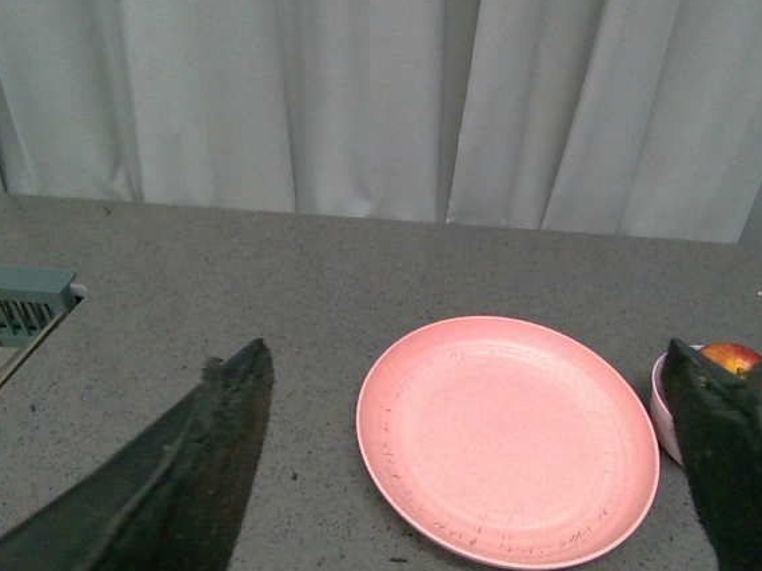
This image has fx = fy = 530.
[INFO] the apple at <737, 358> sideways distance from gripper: 23.9 cm to the right
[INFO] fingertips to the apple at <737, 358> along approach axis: 23.2 cm
